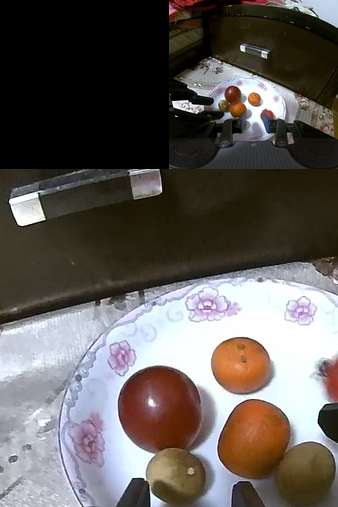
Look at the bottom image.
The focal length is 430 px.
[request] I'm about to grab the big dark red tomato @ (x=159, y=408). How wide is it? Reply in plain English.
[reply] Maybe 39 mm.
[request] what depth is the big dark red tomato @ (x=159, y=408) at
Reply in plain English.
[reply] Roughly 193 mm.
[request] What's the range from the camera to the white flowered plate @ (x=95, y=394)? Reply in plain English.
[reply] Roughly 222 mm.
